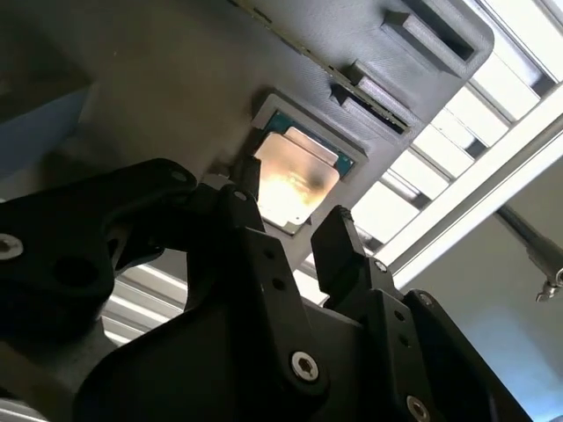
Distance, point (304, 177) to point (299, 280)?
Options: 91 mm | 192 mm

91 mm

From this vantage point, how far off is point (543, 288)?
Options: 260 mm | 368 mm

368 mm

Which one is deeper in the image, point (299, 280) or point (325, 403)?
Options: point (325, 403) | point (299, 280)

point (299, 280)

If I'm looking through this camera, how far away is point (432, 236)?
Options: 218 mm | 100 mm | 475 mm | 1036 mm

218 mm

From where this photo was taken, how far away is point (304, 177)?
Options: 170 mm | 96 mm

170 mm

Tell me the distance from the camera to point (133, 157).
Options: 100 mm | 56 mm | 31 mm | 179 mm

179 mm

What is the true 3D distance from point (325, 403) to point (392, 80)?
Options: 142 mm | 79 mm

142 mm

